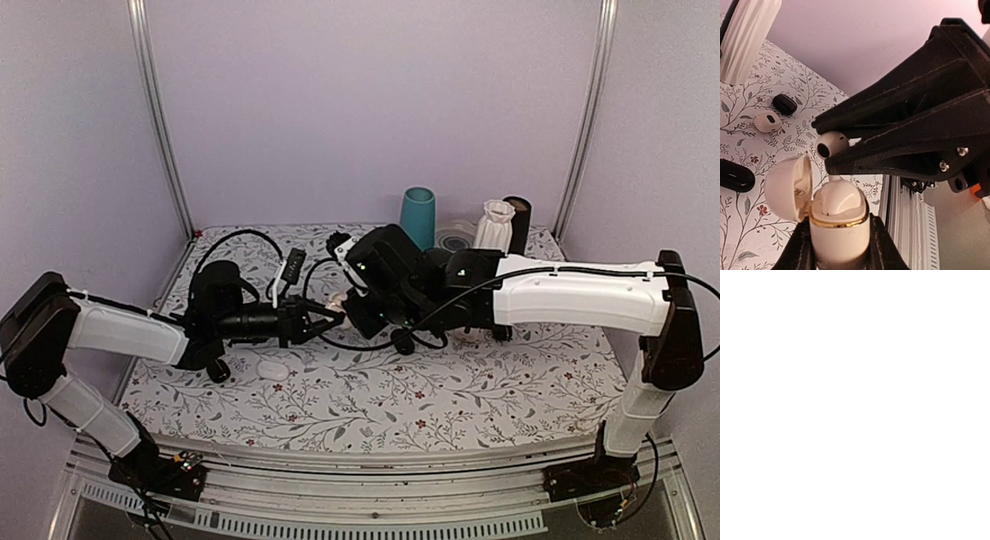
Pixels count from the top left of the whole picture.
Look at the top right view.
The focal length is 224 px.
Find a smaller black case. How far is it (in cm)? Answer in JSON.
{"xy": [784, 103], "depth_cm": 45.8}
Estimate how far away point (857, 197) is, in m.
0.078
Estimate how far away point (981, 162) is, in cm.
10.7
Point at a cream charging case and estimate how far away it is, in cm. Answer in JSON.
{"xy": [839, 224], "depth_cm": 6.6}
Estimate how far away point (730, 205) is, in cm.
25.1
